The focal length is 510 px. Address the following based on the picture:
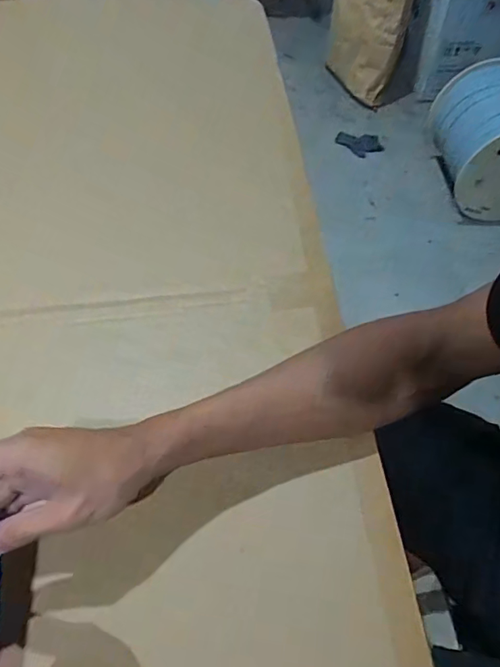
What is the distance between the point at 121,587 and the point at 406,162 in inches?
64.15

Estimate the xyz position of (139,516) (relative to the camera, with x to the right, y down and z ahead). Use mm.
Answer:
(-87, 144, 411)

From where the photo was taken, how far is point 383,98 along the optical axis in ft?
6.212

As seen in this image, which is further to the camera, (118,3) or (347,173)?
(347,173)

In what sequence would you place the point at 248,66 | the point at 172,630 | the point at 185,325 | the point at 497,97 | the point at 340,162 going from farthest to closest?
1. the point at 340,162
2. the point at 497,97
3. the point at 248,66
4. the point at 185,325
5. the point at 172,630

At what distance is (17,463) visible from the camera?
334mm

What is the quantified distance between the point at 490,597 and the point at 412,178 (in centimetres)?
145.4

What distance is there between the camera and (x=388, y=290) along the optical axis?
1503mm

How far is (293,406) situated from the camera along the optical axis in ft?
1.282

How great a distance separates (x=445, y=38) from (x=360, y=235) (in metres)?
0.826

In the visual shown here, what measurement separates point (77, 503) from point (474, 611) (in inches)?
14.42

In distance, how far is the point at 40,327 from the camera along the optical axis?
0.509 metres

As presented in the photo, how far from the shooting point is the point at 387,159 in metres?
1.715

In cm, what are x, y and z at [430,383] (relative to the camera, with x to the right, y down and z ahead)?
(14.5, 4.0, 40.8)

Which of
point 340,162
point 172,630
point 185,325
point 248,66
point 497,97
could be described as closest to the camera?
point 172,630

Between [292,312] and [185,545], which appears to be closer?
[185,545]

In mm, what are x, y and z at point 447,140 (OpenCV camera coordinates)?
(627, -612, 1603)

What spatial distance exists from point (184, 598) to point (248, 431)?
0.420ft

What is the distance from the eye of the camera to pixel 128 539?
40.3 cm

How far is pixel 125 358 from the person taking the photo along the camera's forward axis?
1.659 feet

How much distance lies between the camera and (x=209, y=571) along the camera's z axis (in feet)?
1.266

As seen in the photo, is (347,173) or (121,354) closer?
(121,354)

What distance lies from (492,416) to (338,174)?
1257mm
